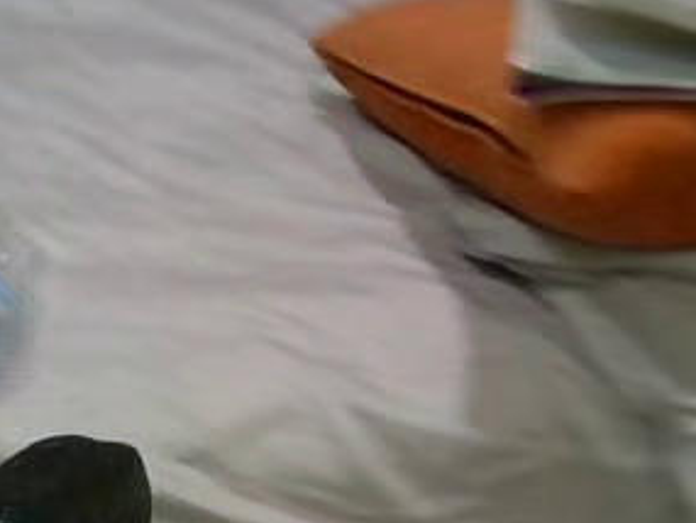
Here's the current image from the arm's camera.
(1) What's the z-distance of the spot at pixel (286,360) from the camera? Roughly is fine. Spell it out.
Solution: Five hundred eighty-eight millimetres.
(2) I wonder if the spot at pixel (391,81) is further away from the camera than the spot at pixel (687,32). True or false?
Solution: True.
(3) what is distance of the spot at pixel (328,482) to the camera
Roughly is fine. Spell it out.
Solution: Five hundred thirty-eight millimetres.
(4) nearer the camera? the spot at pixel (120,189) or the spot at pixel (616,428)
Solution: The spot at pixel (616,428).
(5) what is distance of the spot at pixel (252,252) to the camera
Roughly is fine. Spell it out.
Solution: Six hundred ninety-six millimetres.
